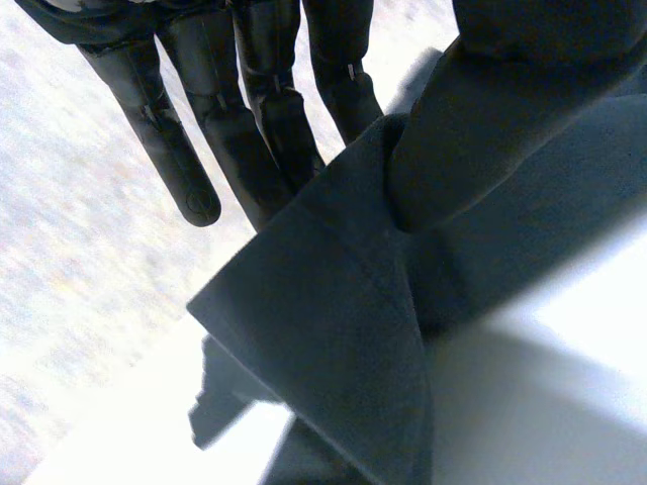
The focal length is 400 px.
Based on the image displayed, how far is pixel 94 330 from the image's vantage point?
563 mm

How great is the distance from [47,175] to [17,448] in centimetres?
37.4

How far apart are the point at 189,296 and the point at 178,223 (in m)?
0.113

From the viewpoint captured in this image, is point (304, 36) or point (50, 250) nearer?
point (50, 250)

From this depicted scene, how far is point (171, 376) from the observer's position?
17.20 inches

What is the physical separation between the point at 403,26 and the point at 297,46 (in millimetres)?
214

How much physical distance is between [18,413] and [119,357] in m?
0.140

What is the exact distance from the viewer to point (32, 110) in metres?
0.519

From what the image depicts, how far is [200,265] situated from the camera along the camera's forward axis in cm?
61.2

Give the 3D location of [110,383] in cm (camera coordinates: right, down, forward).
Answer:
(-31.3, 20.1, 57.6)

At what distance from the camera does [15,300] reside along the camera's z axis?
1.725ft

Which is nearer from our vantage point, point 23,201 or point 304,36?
point 23,201

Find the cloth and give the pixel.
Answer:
(344, 334)

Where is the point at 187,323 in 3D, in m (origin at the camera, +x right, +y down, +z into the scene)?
(-0.202, 0.115, 0.583)

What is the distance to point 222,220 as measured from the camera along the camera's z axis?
62.1 centimetres

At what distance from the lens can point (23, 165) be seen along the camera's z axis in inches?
20.44

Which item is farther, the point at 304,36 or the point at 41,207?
the point at 304,36

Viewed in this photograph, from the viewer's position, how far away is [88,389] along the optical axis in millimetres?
565
